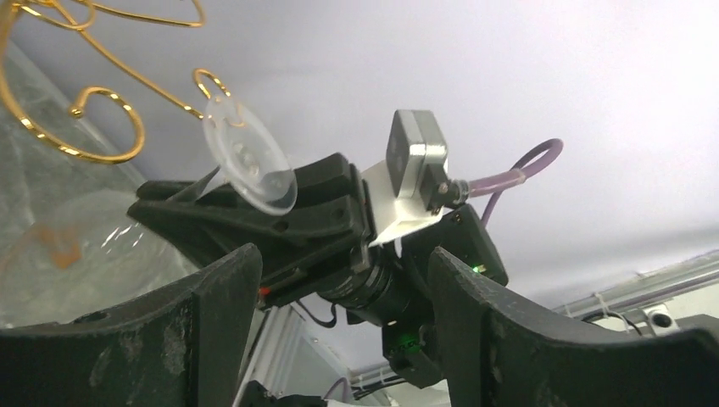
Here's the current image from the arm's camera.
Is the point at (107, 259) nearer the camera than the point at (429, 354) is? (yes/no)
=> No
Is the point at (96, 251) nearer the camera than the point at (55, 342) is? (yes/no)
=> No
Is the point at (452, 285) nearer the camera than the point at (362, 161) is? (yes/no)
=> Yes
So how far away from us is the point at (582, 275) in this picture? Spell it out.
=> Sixty-five centimetres
The point at (107, 259) to the point at (55, 342), how far? Spell it out.
=> Fifty-three centimetres
Say how far the point at (362, 161) is from the point at (96, 251). Spell it out.
=> Thirty-nine centimetres
